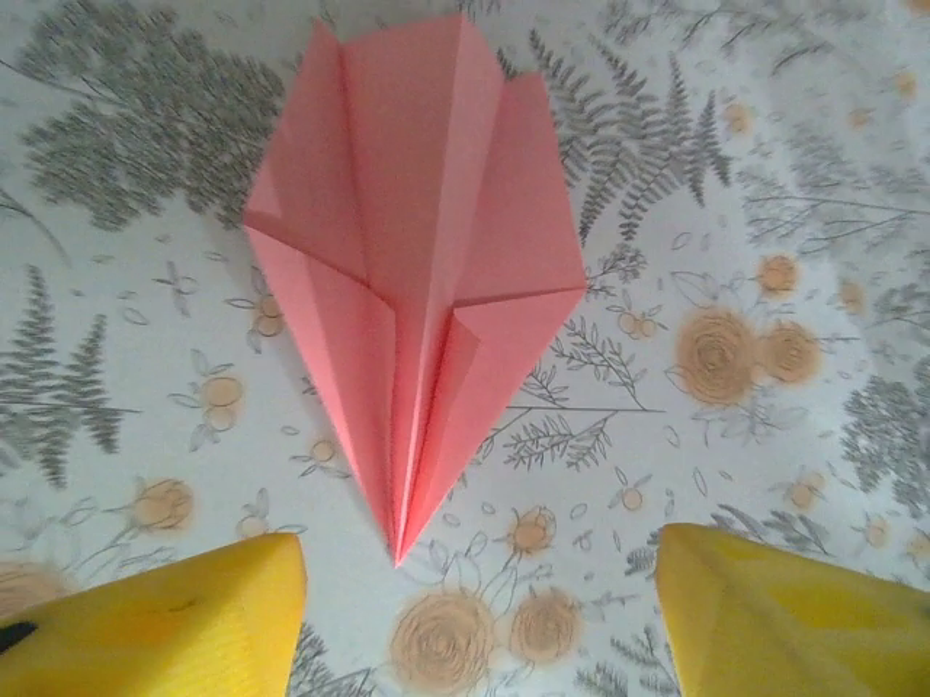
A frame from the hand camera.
- the pink paper plane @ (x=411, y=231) side relative to gripper (left/right): Left
- the pink paper plane approach depth from the fingertips: 13.4 cm
- Cam view up-or-down from the gripper axis for the pink paper plane: Up
